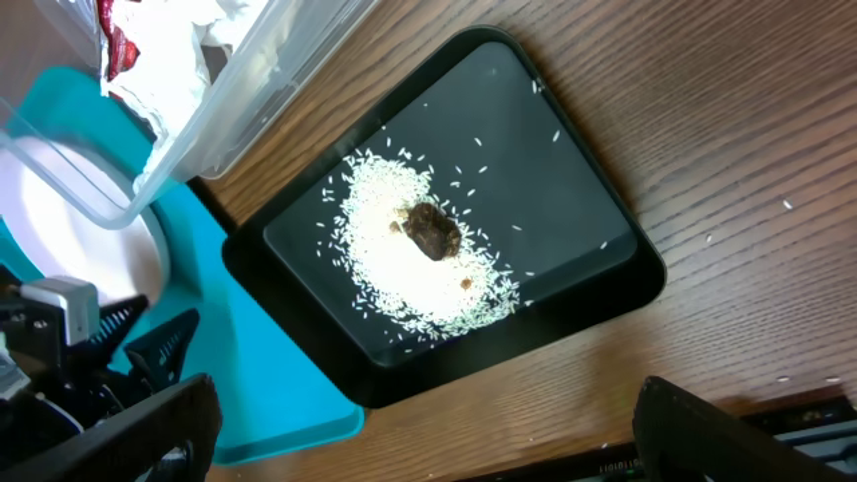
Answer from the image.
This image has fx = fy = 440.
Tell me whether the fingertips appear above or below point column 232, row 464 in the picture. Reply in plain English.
The fingertips appear above point column 232, row 464 in the picture.
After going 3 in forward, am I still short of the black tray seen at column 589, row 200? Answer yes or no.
yes
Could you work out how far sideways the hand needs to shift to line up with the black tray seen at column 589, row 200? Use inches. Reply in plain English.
With respect to the gripper tips, the lateral displacement of the black tray seen at column 589, row 200 is 4 in right.
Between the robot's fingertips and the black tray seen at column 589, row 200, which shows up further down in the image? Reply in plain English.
The robot's fingertips are further down in the image.
